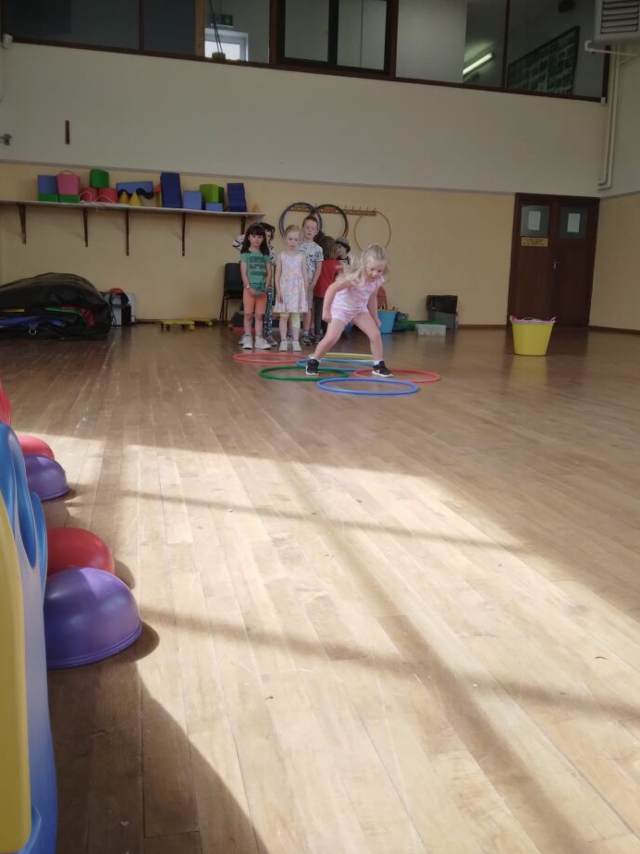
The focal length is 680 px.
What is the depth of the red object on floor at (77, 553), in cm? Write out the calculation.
Opposite edges: (47, 554), (112, 554)
Actual span ≈ 14.6 cm
Span in the image = 112 - 47 = 65 px
Depth = focal length · actual span / span in the image = 680 · 14.6 / 65 = 152.7 cm
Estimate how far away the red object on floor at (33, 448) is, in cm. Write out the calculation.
Opposite edges: (16, 435), (53, 458)
Actual span ≈ 15.5 cm
Span in the image = √((53 - 16)² + (458 - 435)²) = 44 px
Depth = focal length · actual span / span in the image = 680 · 15.5 / 44 = 239.5 cm
